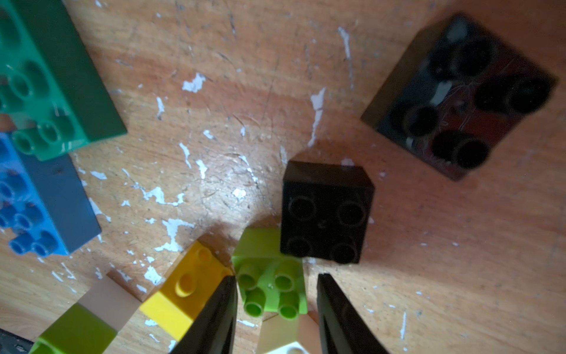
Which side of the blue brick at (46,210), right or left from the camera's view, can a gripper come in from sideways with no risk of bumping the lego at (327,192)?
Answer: Left
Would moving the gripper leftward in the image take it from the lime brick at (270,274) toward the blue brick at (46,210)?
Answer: Yes
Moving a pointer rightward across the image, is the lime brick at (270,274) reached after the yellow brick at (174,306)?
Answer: Yes
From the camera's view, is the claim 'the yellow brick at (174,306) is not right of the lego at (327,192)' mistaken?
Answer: No
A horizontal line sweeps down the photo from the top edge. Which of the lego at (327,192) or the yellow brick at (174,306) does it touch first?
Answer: The lego
